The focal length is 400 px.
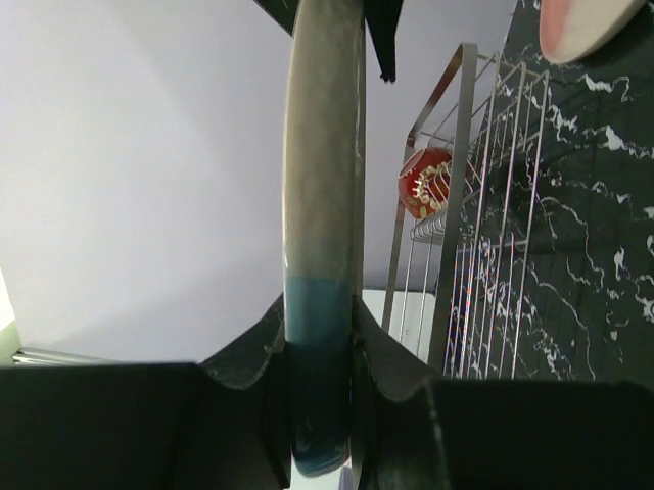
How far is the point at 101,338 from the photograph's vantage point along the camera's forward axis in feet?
3.06

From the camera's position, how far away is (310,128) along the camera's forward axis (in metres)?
0.09

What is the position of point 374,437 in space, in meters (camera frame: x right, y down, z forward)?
(0.007, 0.030, 0.064)

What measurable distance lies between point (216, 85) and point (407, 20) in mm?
317

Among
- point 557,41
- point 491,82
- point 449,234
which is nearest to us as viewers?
point 449,234

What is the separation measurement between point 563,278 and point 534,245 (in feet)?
0.22

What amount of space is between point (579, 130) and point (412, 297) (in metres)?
0.39

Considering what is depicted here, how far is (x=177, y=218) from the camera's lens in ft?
2.53

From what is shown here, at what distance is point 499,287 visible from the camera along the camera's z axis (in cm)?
49.4

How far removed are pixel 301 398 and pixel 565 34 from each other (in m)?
0.47

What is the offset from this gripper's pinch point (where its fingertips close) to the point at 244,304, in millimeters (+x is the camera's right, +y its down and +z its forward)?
(-178, 101, 706)

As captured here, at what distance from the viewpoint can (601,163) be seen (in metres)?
0.33

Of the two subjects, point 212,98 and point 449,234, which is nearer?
point 449,234

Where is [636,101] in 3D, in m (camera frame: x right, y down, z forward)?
(0.232, -0.111, 0.297)

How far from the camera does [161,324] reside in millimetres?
897

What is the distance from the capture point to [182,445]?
0.04m

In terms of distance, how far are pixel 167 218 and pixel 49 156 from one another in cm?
23.6

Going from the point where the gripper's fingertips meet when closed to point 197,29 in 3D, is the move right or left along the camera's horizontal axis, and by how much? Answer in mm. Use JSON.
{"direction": "left", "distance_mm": 202}

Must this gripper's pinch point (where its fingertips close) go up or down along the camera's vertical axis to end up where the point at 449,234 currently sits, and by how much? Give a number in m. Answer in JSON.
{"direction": "up", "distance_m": 0.032}

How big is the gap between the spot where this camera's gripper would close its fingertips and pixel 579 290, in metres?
0.28

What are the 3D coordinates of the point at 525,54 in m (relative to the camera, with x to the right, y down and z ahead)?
(0.254, -0.250, 0.508)

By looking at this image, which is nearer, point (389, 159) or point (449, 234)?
point (449, 234)

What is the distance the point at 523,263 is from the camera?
17.28 inches

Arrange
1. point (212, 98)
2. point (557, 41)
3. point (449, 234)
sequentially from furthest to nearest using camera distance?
point (212, 98)
point (557, 41)
point (449, 234)

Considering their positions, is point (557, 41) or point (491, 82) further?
point (491, 82)

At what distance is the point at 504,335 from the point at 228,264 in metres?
0.54

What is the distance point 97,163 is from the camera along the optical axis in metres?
0.73
